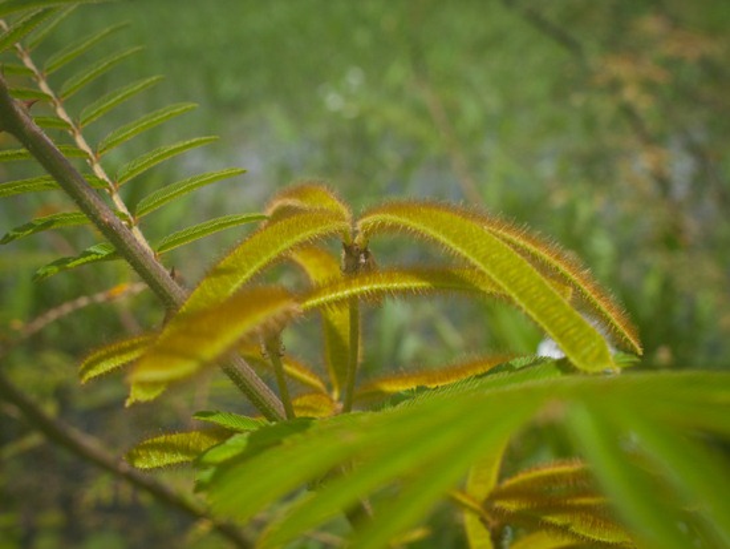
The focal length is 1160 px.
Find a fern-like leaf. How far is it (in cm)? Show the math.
Position in the image: (205, 230)
Edges: (154, 246), (263, 214)
Apparent size = √((263 - 154)² + (246 - 214)²) = 114 px
Actual size ≈ 2.7 cm
Depth = focal length · actual size / apparent size = 1160 · 2.7 / 114 = 27.5 cm
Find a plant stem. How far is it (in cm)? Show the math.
Position in the image: (352, 355)
Edges: (348, 411), (356, 298)
Apparent size = √((356 - 348)² + (411 - 298)²) = 113 px
Actual size ≈ 2.5 cm
Depth = focal length · actual size / apparent size = 1160 · 2.5 / 113 = 25.7 cm
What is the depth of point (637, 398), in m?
0.185
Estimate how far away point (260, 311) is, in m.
0.214
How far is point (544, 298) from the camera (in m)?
0.218
